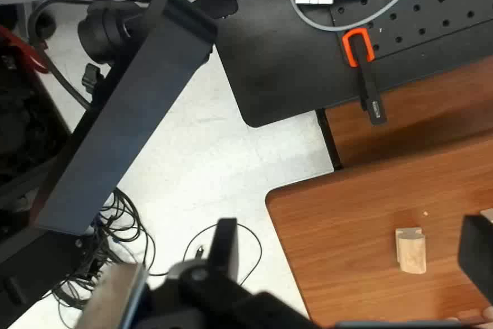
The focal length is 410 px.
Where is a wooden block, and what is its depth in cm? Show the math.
Pixel: (409, 236)
Opposite edges: (409, 228), (412, 273)
Size in the image = √((412 - 409)² + (273 - 228)²) = 45 px
Real size ≈ 5.7 cm
Depth = focal length × real size / size in the image = 410 × 5.7 / 45 = 51.9 cm
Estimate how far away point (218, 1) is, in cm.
46.5
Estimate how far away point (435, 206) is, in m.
0.53
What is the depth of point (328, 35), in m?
0.48
